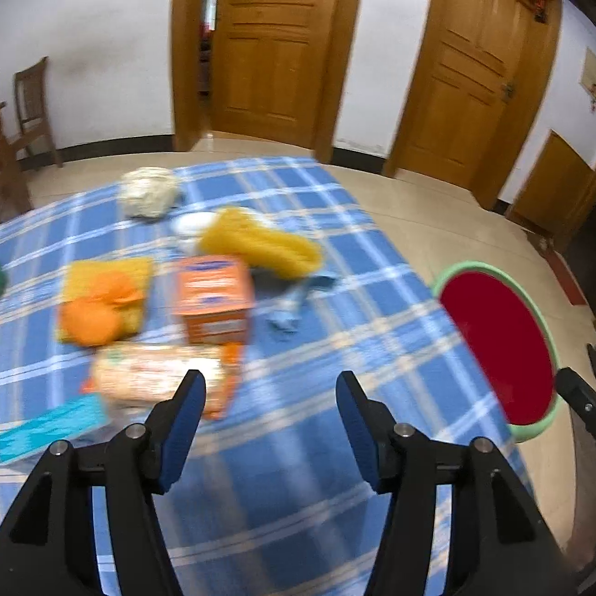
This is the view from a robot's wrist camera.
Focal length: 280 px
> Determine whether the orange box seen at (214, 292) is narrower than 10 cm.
Yep
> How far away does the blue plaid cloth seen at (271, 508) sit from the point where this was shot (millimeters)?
It's roughly 133 mm from the lens.
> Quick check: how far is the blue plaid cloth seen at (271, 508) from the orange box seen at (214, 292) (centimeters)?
Straight line: 13.4 cm.
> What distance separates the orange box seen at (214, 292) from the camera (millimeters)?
Roughly 166 mm.
